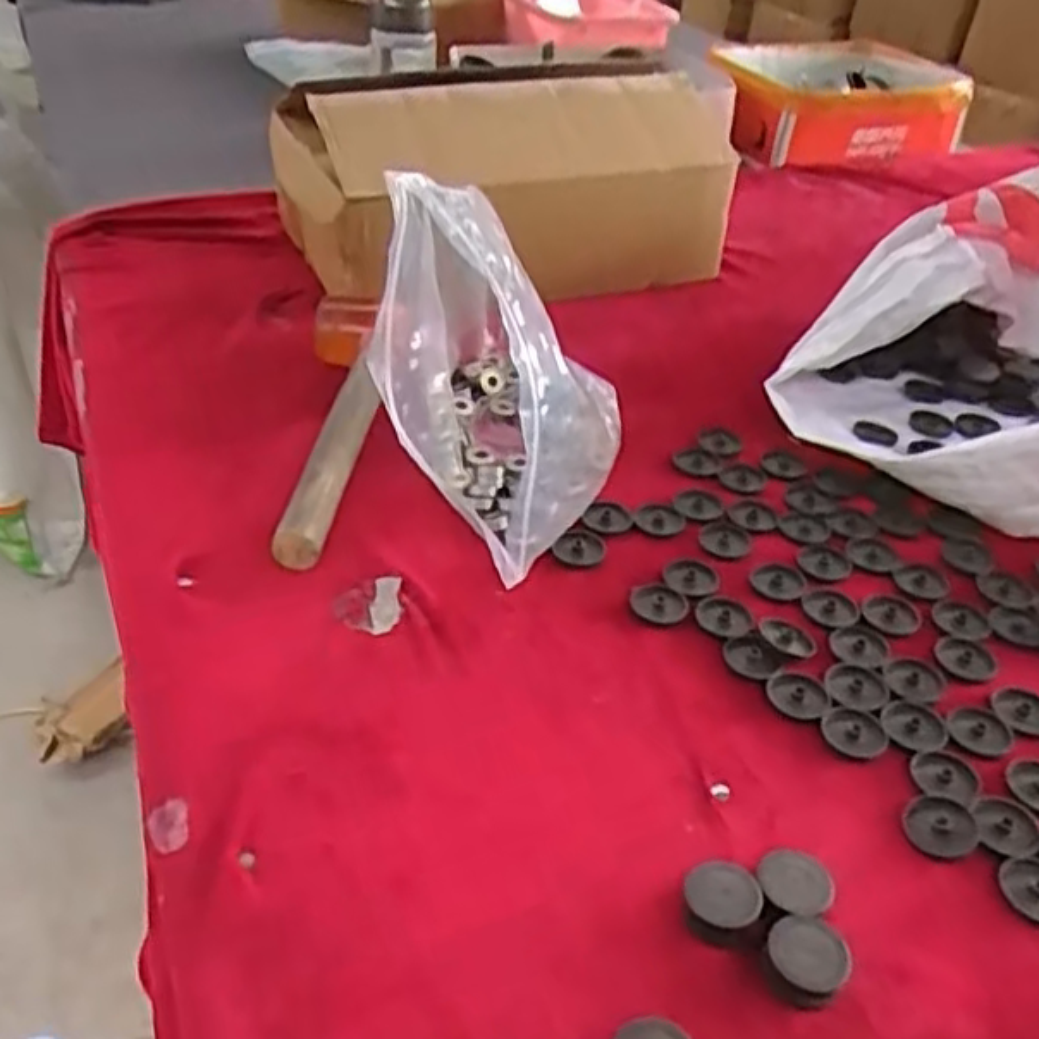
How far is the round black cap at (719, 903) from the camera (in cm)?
44.7
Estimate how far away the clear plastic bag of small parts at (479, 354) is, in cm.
66.6
